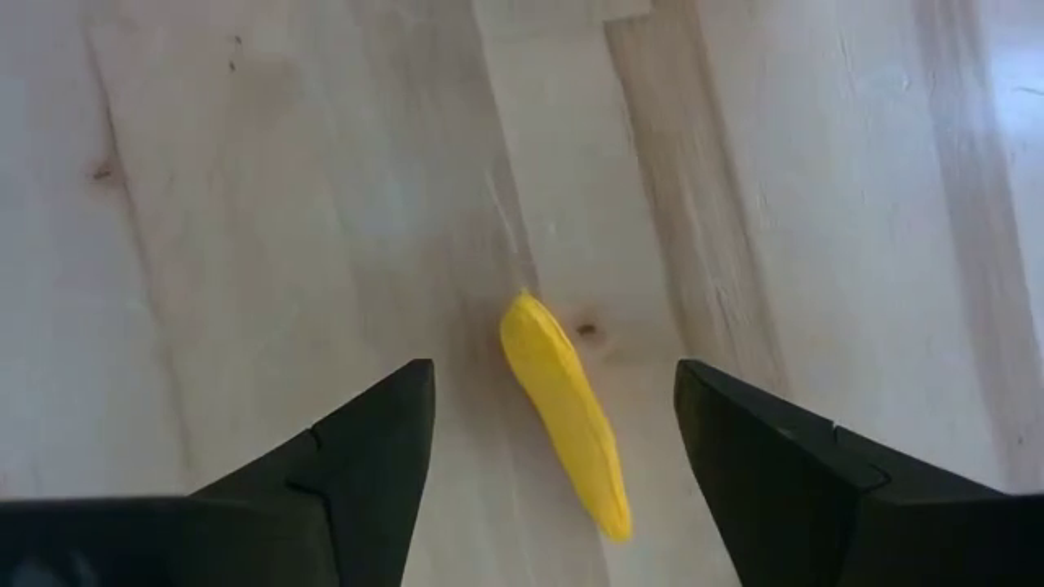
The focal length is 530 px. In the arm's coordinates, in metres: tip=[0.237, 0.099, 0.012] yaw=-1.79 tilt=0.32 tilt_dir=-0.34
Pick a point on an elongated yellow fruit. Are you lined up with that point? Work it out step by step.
Elongated yellow fruit: pixel (565, 411)
Where the gripper would land: (563, 368)
Offset right in the picture ~ 0.001 m
Offset up in the picture ~ -0.010 m
Picture right, in the arm's axes = (cos(yaw), sin(yaw)) = (cos(-1.79), sin(-1.79)) = (-0.217, -0.976)
Picture up, in the arm's axes = (-sin(yaw), cos(yaw)) = (0.976, -0.217)
Move = offset right * picture right + offset up * picture up = 0.001 * (-0.217, -0.976) + (-0.010) * (0.976, -0.217) = (-0.010, 0.001) m
New position = tip + move = (0.237, 0.099) + (-0.010, 0.001) = (0.227, 0.100) m
Distance to move = sqrt((-0.010)**2 + 0.001**2) = 0.010 m
Lined up (within 0.02 m)? 0.010 < 0.02, so yes
